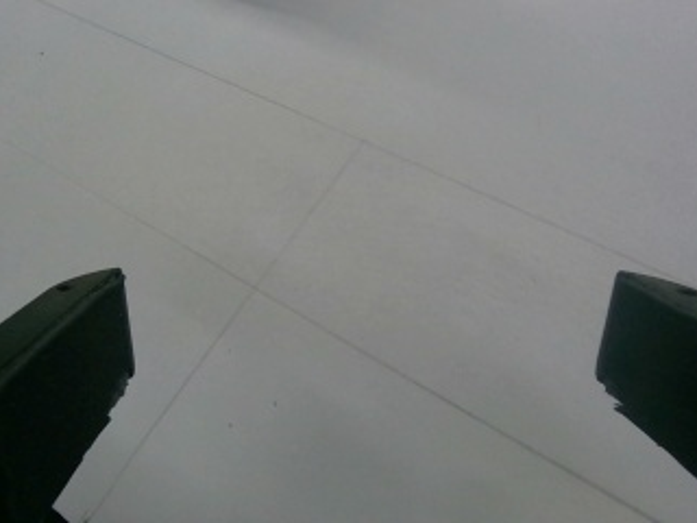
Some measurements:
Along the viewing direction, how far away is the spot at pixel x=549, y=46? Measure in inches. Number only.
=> 10.4
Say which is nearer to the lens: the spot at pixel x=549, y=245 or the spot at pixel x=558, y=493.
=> spot at pixel x=558, y=493
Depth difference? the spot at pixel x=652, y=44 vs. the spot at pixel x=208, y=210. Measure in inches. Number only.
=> 1.7
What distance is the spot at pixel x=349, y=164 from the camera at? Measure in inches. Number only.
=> 9.1
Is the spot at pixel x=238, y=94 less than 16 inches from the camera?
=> Yes
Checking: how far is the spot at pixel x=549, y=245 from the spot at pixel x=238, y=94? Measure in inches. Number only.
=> 6.8
